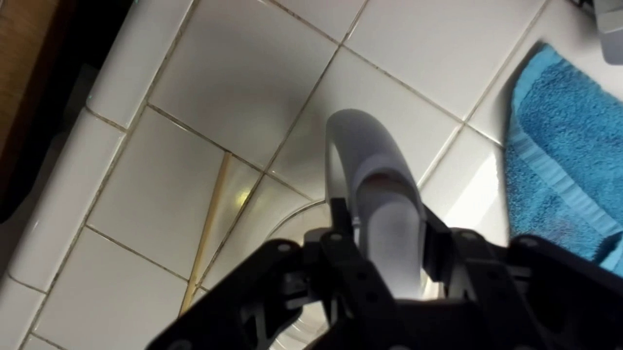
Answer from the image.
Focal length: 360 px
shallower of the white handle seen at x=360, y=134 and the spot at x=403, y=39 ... the white handle seen at x=360, y=134
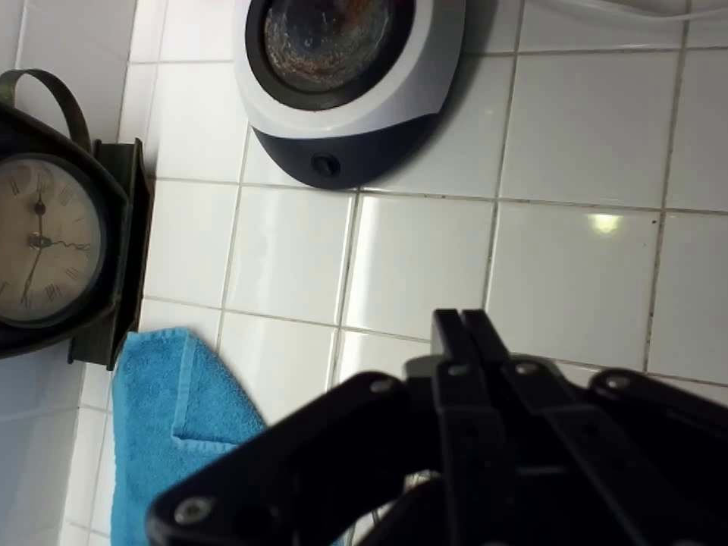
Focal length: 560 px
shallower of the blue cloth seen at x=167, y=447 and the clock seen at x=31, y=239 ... the clock
